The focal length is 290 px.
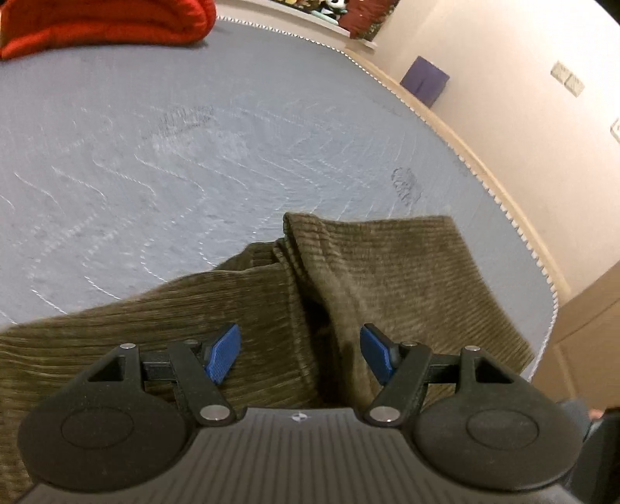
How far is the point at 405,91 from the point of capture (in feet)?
3.284

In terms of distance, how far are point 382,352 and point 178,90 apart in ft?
1.609

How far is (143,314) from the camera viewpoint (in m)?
0.171

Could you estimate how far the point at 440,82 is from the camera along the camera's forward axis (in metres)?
1.119

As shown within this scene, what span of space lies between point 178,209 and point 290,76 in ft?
1.854

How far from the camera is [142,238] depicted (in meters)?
0.222

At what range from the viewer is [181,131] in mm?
327

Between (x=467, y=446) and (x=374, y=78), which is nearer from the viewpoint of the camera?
(x=467, y=446)

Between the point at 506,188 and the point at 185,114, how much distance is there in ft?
4.341

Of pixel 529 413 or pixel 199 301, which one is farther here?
pixel 199 301

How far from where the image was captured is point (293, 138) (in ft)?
1.386

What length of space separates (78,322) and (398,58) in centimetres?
178.2

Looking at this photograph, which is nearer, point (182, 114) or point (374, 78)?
point (182, 114)

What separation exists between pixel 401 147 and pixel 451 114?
925 millimetres

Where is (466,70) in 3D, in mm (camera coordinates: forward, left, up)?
(1058, -835, 971)

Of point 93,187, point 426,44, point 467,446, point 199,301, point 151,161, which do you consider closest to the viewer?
point 467,446

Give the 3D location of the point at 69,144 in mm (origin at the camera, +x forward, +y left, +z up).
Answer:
(237, 275, 138)

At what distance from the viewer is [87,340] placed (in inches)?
5.71

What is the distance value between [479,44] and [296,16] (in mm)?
931

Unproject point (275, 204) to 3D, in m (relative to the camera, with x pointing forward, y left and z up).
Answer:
(0.315, 0.030, 0.062)

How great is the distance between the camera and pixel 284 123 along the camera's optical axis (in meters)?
0.444

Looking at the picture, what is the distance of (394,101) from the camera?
3.098 ft

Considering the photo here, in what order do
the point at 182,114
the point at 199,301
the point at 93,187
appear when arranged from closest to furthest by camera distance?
the point at 199,301, the point at 93,187, the point at 182,114
